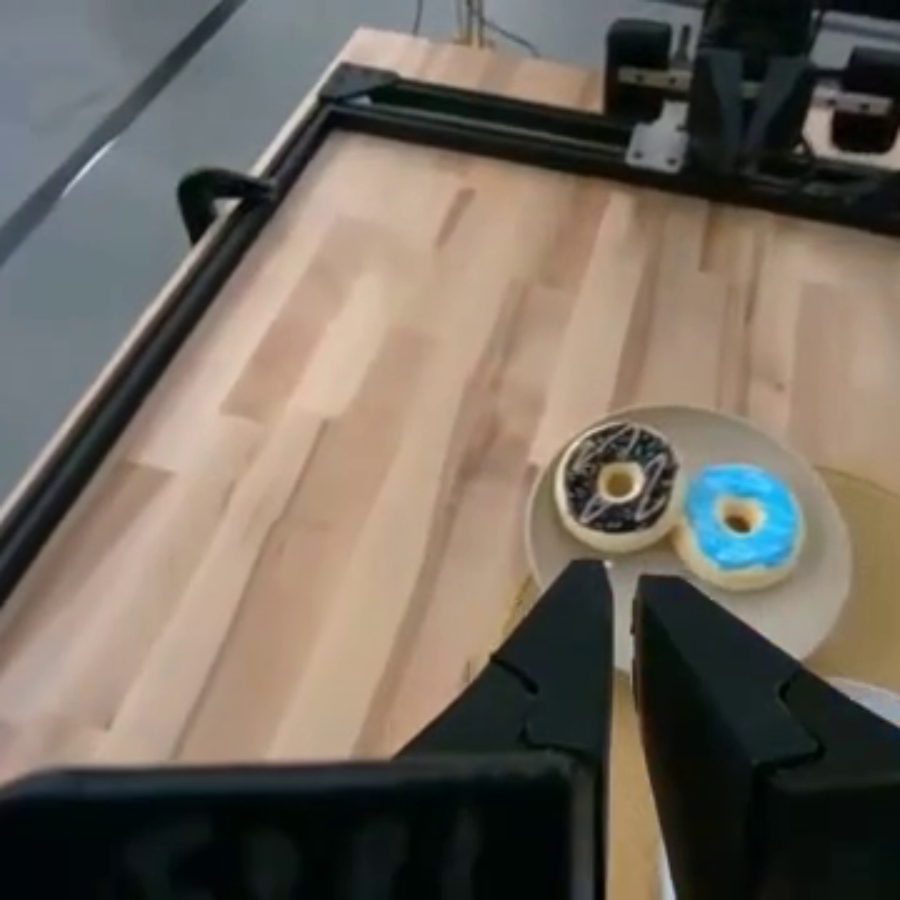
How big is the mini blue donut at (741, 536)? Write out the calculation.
Physical size ≈ 7.1 cm
Edge pixels: (684, 513), (800, 541)
Size in the image = √((800 - 684)² + (541 - 513)²) = 119 px
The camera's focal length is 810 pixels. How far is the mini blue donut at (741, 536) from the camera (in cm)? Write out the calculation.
Depth = focal length × physical size / size in the image = 810 × 7.1 / 119 = 48.3 cm
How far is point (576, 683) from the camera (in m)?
0.070
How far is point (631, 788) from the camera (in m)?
0.433
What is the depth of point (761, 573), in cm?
47.8
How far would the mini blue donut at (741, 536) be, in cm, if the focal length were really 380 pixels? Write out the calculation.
Depth = focal length × physical size / size in the image = 380 × 7.1 / 119 = 22.7 cm
